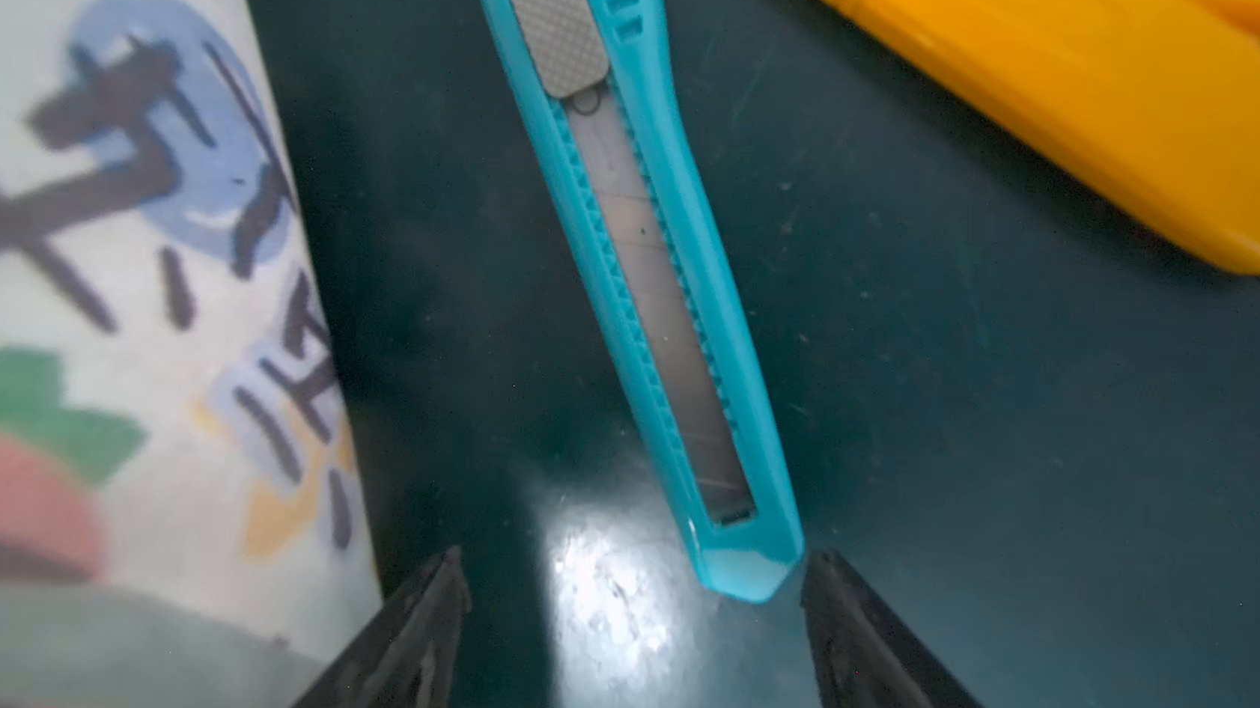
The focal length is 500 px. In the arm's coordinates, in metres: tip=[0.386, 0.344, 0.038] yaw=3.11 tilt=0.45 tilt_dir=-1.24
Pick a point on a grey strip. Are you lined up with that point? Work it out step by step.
Grey strip: at (595, 117)
Spot straight below the gripper: (631, 536)
Error right in the image ≈ -0.006 m
Error up in the image ≈ 0.083 m
Image right, in the arm's axes = (cos(yaw), sin(yaw)) = (cos(3.11), sin(3.11)) = (-1.000, 0.032)
Image up, in the arm's axes = (-sin(yaw), cos(yaw)) = (-0.032, -1.000)
Move = error right × image right + error up × image up = -0.006 × (-1.000, 0.032) + 0.083 × (-0.032, -1.000) = (0.003, -0.083) m
Goal = tip + move = (0.386, 0.344) + (0.003, -0.083) = (0.389, 0.261) m
Distance to move = √(0.003² + (-0.083)²) = 0.083 m
Lined up (within 0.02 m)? 0.083 ≥ 0.02, so no
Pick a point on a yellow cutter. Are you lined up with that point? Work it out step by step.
Yellow cutter: at (1154, 71)
Spot straight below the gripper: (631, 536)
Error right in the image ≈ 0.084 m
Error up in the image ≈ 0.086 m
Image right, in the arm's axes = (cos(yaw), sin(yaw)) = (cos(3.11), sin(3.11)) = (-1.000, 0.032)
Image up, in the arm's axes = (-sin(yaw), cos(yaw)) = (-0.032, -1.000)
Move = error right × image right + error up × image up = 0.084 × (-1.000, 0.032) + 0.086 × (-0.032, -1.000) = (-0.087, -0.083) m
Goal = tip + move = (0.386, 0.344) + (-0.087, -0.083) = (0.299, 0.261) m
Distance to move = √((-0.087)² + (-0.083)²) = 0.120 m
Lined up (within 0.02 m)? 0.120 ≥ 0.02, so no
